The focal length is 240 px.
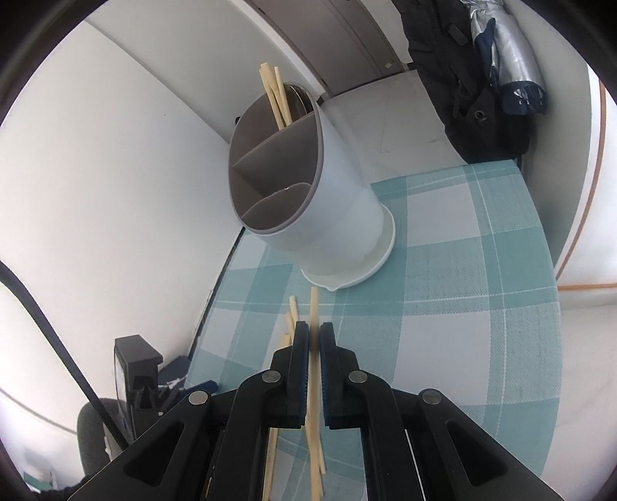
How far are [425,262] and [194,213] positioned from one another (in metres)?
1.126

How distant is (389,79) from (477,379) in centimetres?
234.5

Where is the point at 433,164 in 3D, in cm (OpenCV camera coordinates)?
(47.2, -41.1, 80.0)

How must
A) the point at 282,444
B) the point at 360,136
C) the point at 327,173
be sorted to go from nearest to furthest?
1. the point at 327,173
2. the point at 282,444
3. the point at 360,136

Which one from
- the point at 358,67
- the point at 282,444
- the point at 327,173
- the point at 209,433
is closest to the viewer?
the point at 209,433

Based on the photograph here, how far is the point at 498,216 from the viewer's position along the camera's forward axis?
0.169 meters

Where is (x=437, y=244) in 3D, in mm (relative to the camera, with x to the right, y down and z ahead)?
(113, -22, 198)

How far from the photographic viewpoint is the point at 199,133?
103.0 cm

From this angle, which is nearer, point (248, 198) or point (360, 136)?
point (248, 198)

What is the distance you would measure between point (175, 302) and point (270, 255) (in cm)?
86.5

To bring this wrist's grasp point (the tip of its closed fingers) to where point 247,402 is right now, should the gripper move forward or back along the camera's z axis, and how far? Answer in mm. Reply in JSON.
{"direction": "back", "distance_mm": 70}

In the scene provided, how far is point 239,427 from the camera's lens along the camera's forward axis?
4.9cm

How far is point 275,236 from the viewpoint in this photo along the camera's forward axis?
0.176 m

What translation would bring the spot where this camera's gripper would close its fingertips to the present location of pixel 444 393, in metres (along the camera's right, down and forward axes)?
(0.091, 0.053, 0.004)

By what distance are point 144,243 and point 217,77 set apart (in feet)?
3.871

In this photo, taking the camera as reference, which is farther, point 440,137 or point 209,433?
point 440,137

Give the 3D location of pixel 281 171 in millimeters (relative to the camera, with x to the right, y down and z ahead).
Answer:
(-30, -86, 199)

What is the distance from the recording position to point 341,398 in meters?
0.068

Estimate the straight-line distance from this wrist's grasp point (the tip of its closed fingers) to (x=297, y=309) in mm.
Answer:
130

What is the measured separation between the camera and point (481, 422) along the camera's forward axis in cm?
10.4

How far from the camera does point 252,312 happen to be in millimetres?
299

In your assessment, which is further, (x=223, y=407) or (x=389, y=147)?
(x=389, y=147)

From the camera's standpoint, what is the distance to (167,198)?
36.46 inches

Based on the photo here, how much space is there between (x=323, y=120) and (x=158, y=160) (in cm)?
112.1

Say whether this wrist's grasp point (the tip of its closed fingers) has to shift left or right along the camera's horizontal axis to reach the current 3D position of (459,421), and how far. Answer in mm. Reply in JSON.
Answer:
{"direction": "right", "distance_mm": 39}

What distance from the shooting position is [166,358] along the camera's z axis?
0.888 metres

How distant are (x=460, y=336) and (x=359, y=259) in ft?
0.353
